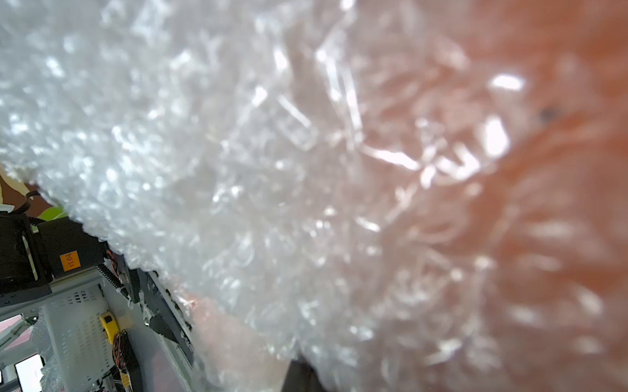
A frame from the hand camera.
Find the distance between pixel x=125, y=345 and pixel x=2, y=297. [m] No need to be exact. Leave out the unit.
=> 0.29
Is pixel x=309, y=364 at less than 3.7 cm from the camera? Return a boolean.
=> false
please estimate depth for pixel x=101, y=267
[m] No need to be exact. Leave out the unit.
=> 0.36
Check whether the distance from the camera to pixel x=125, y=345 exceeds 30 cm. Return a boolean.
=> true
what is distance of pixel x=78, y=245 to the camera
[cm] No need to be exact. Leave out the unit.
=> 35
